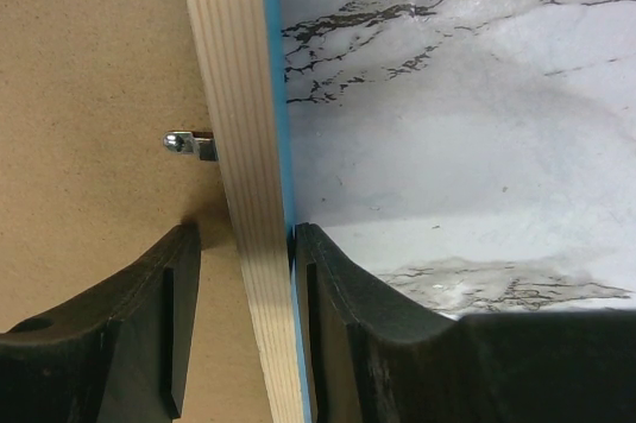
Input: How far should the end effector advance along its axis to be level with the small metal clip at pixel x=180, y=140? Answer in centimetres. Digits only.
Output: 1.4
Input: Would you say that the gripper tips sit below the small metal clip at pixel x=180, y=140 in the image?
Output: yes
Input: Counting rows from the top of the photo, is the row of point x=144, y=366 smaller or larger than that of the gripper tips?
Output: larger
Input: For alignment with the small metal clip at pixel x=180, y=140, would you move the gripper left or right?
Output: left
